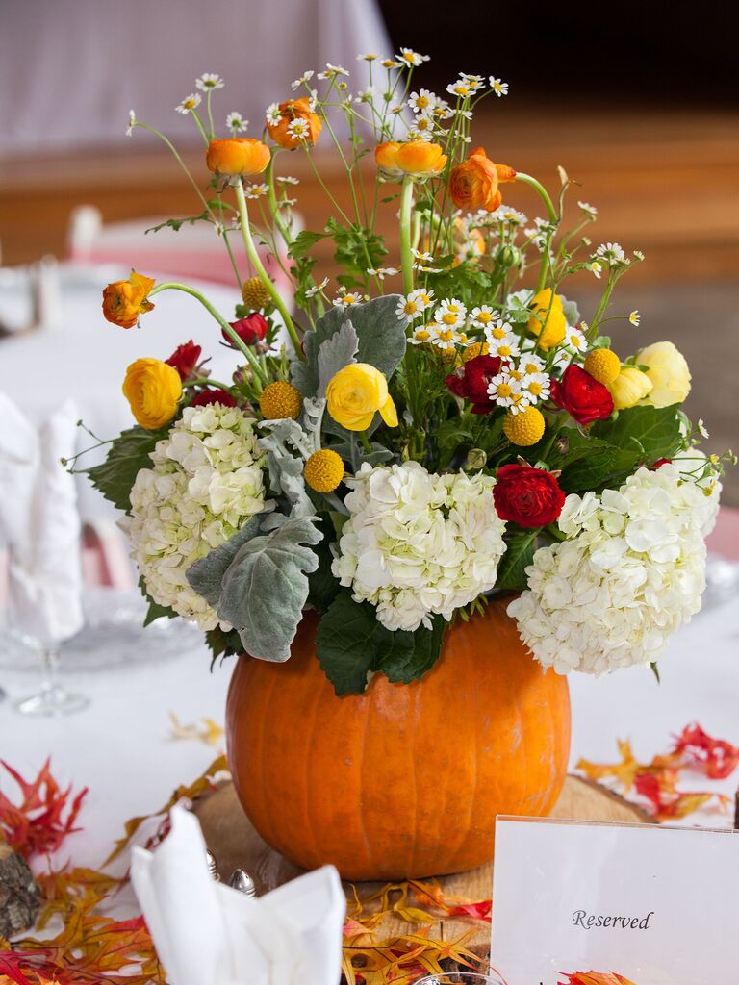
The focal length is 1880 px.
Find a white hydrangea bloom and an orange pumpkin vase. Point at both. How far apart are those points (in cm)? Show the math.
White hydrangea bloom: pixel (193, 502), depth ≈ 129.2 cm
Orange pumpkin vase: pixel (398, 754), depth ≈ 135.3 cm
Gap across the image ≈ 23.0 cm
Depth gap = 135.3 - 129.2 = 6.1 cm
Straight-line distance = √(gap across the image² + depth gap²) = √(23.0² + 6.1²) = 23.8 cm
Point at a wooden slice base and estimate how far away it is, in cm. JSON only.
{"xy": [471, 887], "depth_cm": 141.9}
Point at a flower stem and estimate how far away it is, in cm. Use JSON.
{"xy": [261, 267], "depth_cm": 132.4}
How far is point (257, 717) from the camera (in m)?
1.394
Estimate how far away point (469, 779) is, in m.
1.365
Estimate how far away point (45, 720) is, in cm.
172.2
